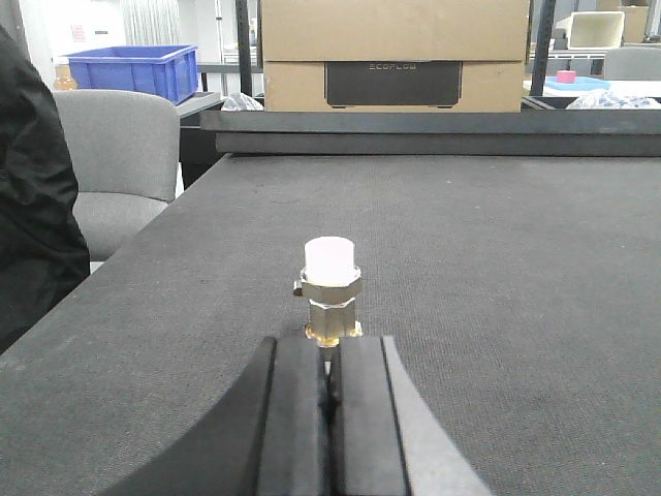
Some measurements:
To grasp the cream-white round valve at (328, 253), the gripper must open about 3.1 cm.
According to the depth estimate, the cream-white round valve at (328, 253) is 32.6 cm from the camera.
